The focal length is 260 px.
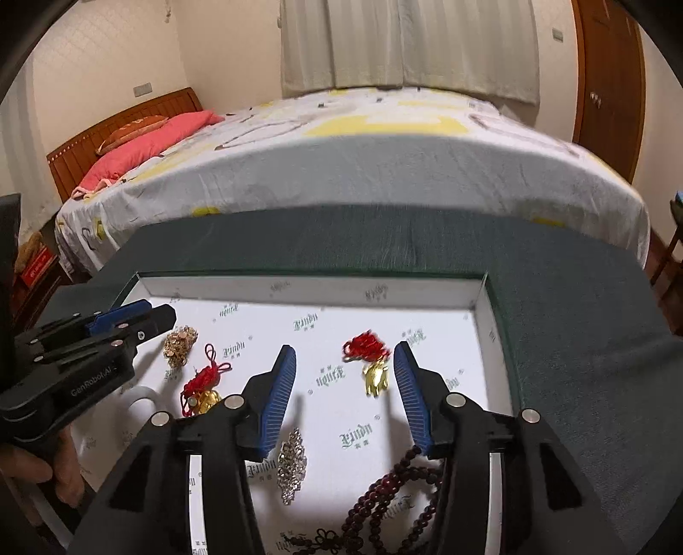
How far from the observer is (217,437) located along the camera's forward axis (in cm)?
5.9

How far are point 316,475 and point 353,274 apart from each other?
0.129 meters

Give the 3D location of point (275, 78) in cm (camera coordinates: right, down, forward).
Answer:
(-48.8, -144.5, 134.2)

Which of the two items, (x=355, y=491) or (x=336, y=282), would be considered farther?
(x=336, y=282)

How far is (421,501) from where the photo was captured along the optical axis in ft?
0.318

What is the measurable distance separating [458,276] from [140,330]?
0.675 ft

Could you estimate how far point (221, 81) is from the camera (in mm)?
1363

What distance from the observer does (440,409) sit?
0.074 m

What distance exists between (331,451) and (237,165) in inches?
16.48

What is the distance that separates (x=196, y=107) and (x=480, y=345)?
2376mm

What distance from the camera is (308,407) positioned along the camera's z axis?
14.5cm

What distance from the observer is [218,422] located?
0.066 m

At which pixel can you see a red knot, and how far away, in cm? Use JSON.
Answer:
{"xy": [366, 346], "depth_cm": 16.3}

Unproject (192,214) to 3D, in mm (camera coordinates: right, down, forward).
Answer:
(-295, -138, 431)

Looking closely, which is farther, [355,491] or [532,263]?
[532,263]

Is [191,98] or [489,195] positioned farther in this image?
[191,98]

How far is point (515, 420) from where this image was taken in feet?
0.215

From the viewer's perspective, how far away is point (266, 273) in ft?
0.622

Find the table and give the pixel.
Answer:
(576, 342)
